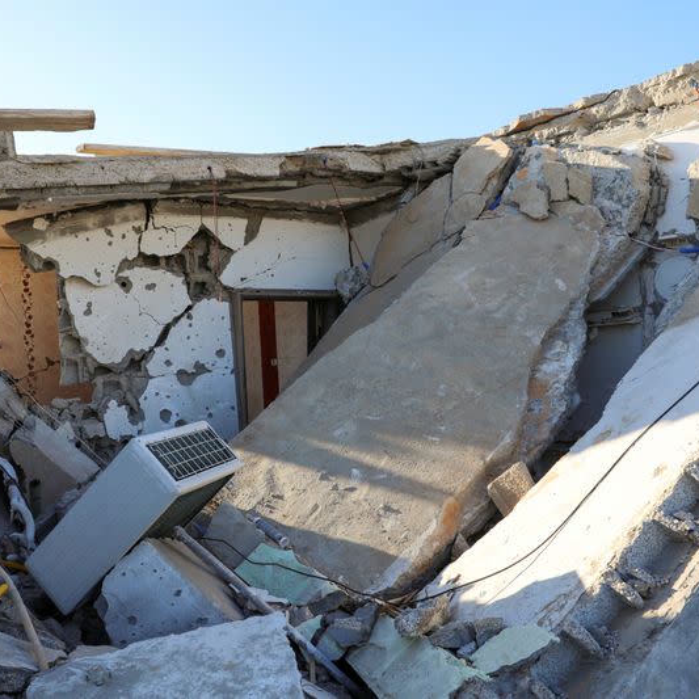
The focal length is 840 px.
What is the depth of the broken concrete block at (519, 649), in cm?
291.6
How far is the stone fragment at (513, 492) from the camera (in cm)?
437.9
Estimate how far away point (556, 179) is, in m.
5.879
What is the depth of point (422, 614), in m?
3.225
